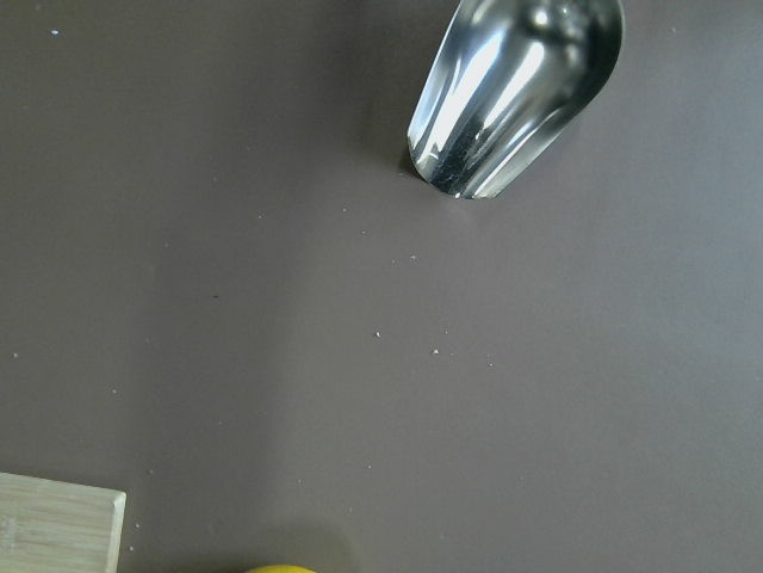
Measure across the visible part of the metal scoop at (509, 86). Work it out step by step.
Physical size ≈ 9.4 cm
Edge pixels: (436, 56), (575, 114)
Size in the image = √((575 − 436)² + (114 − 56)²) = 151 px
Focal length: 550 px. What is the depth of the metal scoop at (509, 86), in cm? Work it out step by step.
Distance from the camera = focal length × physical size / size in the image = 550 × 9.4 / 151 = 34.2 cm
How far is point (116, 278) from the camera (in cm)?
35.0
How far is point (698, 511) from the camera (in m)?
0.378
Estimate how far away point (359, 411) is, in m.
0.363
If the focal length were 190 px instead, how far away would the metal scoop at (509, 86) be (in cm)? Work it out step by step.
Distance from the camera = focal length × physical size / size in the image = 190 × 9.4 / 151 = 11.8 cm
